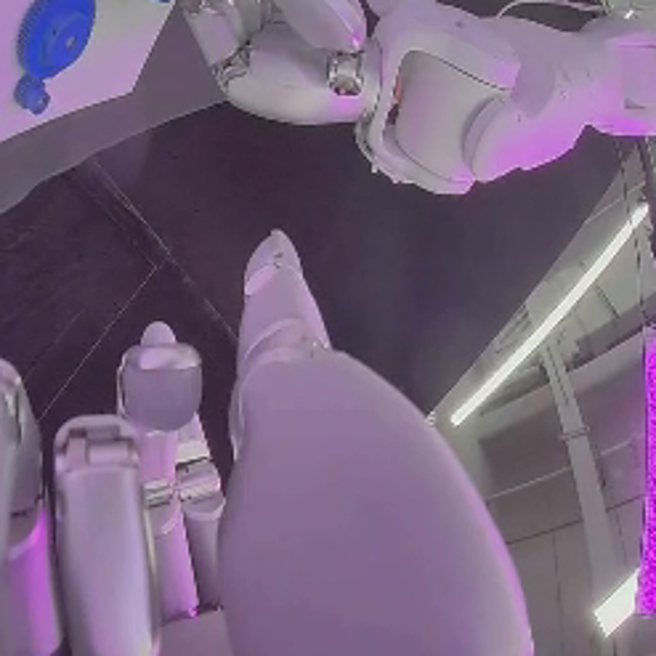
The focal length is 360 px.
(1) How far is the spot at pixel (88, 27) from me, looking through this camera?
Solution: Looks like 0.6 ft.
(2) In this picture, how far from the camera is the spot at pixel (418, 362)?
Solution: Approximately 4.2 ft.
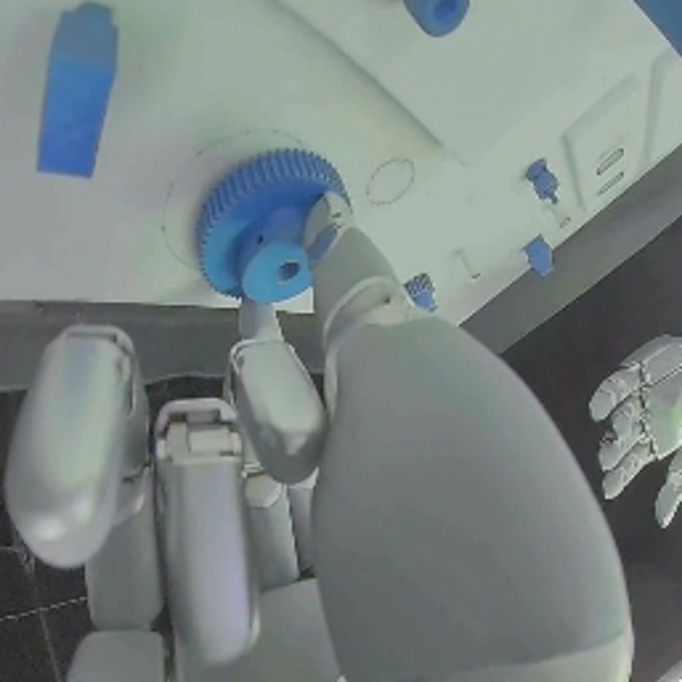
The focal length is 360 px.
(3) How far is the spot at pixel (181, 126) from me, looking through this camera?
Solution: Looks like 0.3 ft.
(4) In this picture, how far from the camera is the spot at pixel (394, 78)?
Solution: Approximately 0.3 ft.
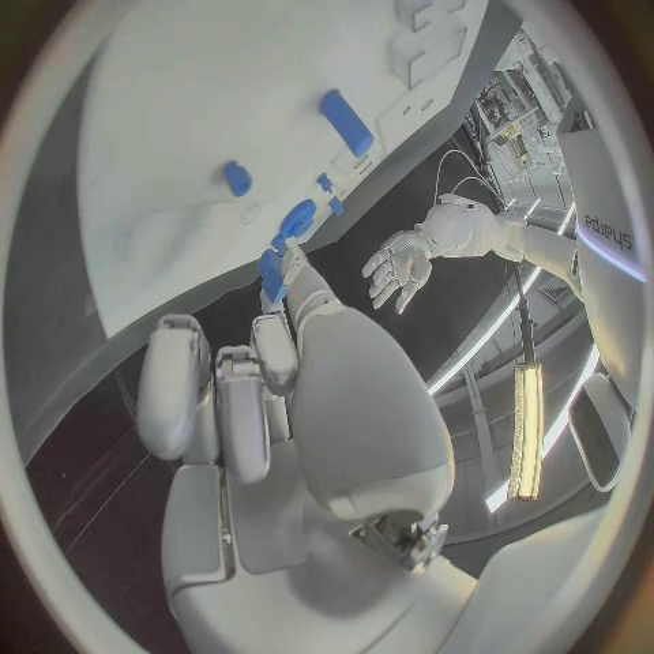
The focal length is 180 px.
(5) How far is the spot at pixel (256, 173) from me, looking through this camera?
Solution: Looks like 0.3 ft.
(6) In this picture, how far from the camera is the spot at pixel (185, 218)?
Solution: Approximately 0.3 ft.
